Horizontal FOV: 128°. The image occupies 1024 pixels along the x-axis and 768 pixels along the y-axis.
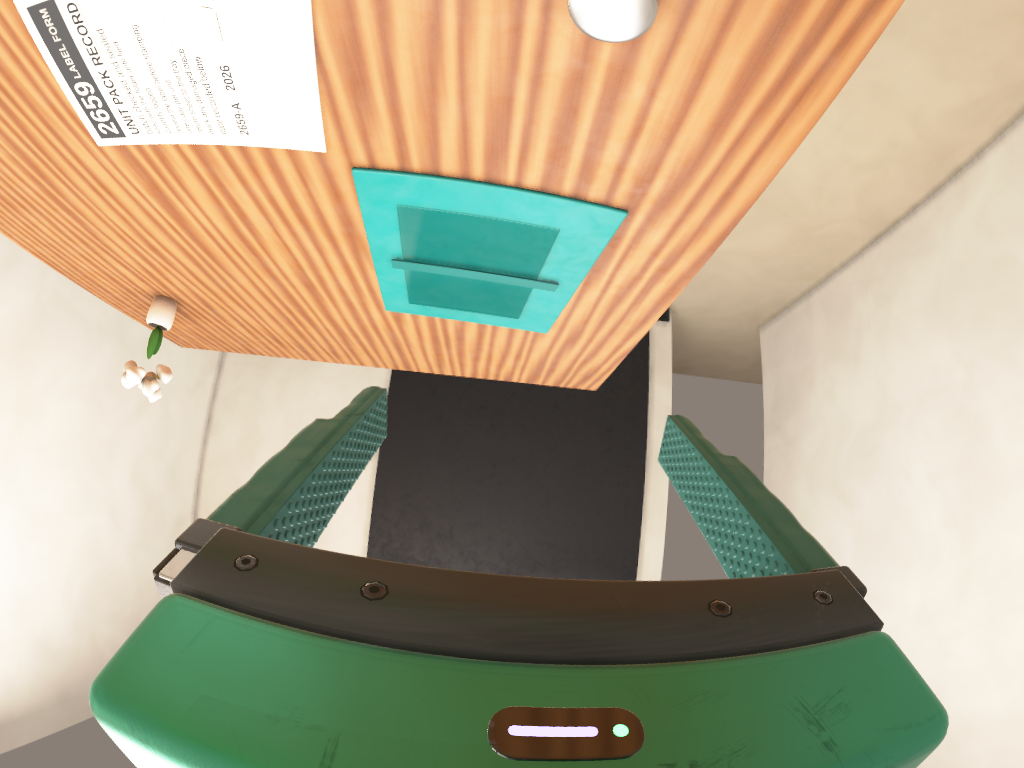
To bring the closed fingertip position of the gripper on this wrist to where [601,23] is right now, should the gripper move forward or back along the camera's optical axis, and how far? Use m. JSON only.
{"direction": "forward", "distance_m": 0.059}

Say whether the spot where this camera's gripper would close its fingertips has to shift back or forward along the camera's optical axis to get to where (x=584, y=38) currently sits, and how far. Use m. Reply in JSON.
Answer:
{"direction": "forward", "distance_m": 0.125}

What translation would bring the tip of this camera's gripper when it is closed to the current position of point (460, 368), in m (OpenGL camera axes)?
(-0.170, 0.069, -1.243)

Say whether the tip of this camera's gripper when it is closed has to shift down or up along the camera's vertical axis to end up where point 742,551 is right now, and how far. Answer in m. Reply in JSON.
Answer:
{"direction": "down", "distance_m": 0.031}

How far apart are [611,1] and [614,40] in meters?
0.038

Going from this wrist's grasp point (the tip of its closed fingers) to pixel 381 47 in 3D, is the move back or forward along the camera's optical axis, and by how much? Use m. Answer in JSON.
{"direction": "forward", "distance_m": 0.145}

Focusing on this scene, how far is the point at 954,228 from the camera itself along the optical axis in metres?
1.042

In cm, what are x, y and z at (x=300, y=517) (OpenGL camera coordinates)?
(-5.8, -3.7, -11.3)

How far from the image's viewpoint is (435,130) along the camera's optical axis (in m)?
0.472

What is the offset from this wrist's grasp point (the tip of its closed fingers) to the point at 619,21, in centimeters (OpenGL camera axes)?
(7.4, 29.1, -5.4)

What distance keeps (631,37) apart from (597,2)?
0.138ft

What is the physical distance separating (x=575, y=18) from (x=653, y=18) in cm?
5.9

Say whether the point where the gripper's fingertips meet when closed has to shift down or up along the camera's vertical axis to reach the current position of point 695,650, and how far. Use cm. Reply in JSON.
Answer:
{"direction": "down", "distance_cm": 2.2}

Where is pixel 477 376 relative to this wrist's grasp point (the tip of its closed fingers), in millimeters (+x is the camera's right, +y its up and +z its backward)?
(-122, 44, -1318)

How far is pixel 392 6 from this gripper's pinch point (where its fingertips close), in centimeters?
38.9

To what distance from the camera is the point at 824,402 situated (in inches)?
74.43

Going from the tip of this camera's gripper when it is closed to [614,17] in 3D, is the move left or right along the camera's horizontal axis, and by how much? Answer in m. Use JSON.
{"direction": "right", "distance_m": 0.070}

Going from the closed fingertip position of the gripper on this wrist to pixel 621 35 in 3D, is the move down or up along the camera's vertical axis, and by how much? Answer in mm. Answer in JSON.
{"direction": "up", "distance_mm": 288}

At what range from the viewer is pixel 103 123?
15.07 inches

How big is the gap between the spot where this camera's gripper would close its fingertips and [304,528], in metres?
0.114
